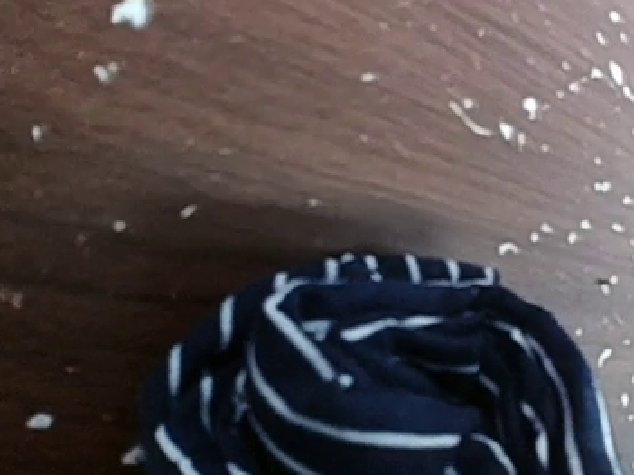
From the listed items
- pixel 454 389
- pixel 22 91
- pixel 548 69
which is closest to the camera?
pixel 22 91

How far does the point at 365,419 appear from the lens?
71mm

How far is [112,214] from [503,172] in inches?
2.99

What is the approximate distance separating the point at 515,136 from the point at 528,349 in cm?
5.0

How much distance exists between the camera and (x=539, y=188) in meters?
0.124

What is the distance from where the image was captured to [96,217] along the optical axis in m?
0.074

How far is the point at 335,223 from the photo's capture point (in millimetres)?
95

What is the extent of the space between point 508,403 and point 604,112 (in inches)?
3.47

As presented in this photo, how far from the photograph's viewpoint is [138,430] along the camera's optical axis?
0.080 m

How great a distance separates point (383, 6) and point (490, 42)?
2.7cm

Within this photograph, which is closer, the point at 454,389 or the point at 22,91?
the point at 22,91

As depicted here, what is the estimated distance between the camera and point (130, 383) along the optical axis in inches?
3.11

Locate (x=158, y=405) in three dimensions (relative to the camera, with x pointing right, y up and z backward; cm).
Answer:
(-2.1, -2.2, -7.6)

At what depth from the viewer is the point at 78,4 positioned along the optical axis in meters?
0.069

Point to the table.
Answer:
(356, 17)

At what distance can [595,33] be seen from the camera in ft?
0.431

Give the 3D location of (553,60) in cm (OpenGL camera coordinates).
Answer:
(5.1, 3.9, -12.2)

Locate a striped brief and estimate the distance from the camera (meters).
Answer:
[389, 450], 0.070 meters

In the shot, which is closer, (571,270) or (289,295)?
(289,295)
